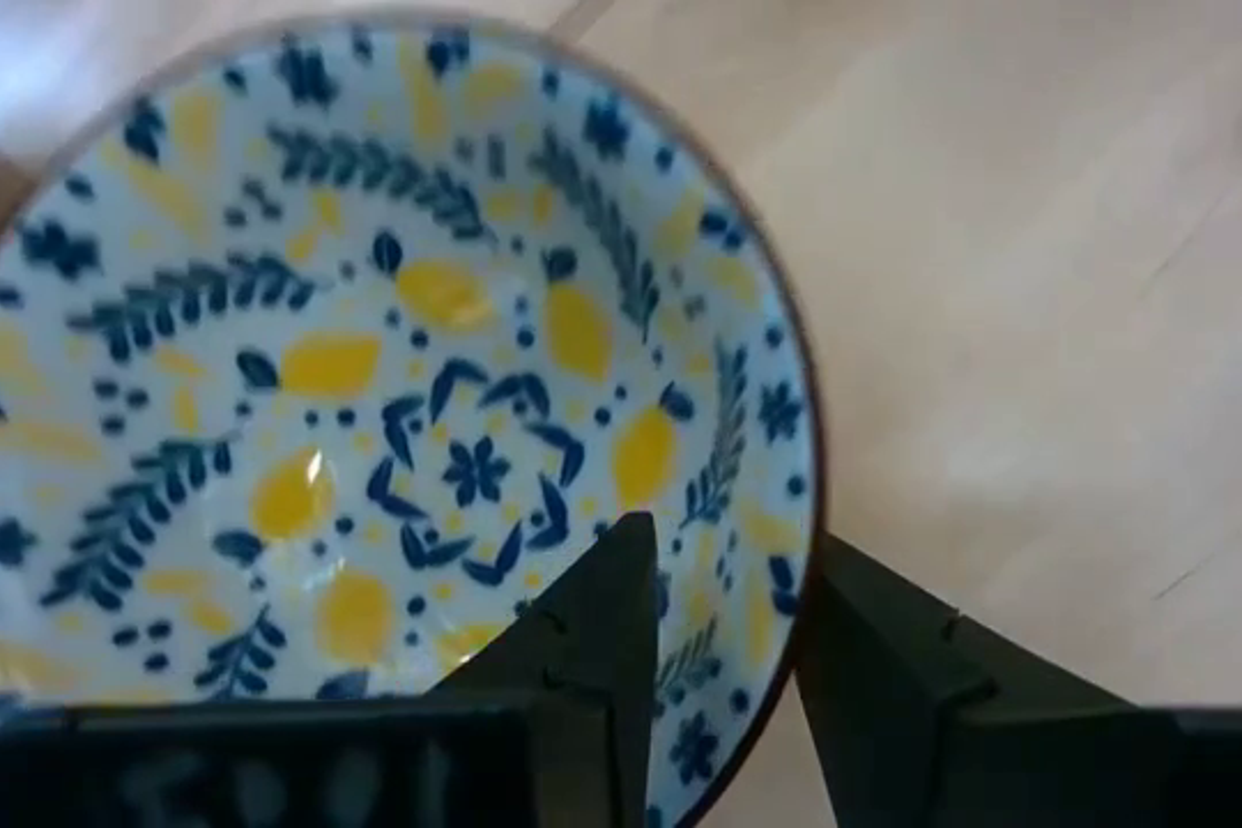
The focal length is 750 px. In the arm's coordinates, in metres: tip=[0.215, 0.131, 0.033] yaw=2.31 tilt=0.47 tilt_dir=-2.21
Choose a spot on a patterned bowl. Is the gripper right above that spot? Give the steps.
Patterned bowl: pixel (380, 332)
Going straight down, the gripper lands at: (729, 549)
Error right in the picture ≈ -0.063 m
Error up in the picture ≈ 0.038 m
Picture right, in the arm's axes = (cos(yaw), sin(yaw)) = (cos(2.31), sin(2.31)) = (-0.674, 0.739)
Picture up, in the arm's axes = (-sin(yaw), cos(yaw)) = (-0.739, -0.674)
Move = error right × picture right + error up × picture up = -0.063 × (-0.674, 0.739) + 0.038 × (-0.739, -0.674) = (0.014, -0.072) m
New position = tip + move = (0.215, 0.131) + (0.014, -0.072) = (0.229, 0.059) m
Length of the move = √(0.014² + (-0.072)²) = 0.073 m
Lined up (within 0.02 m)? 0.073 ≥ 0.02, so no
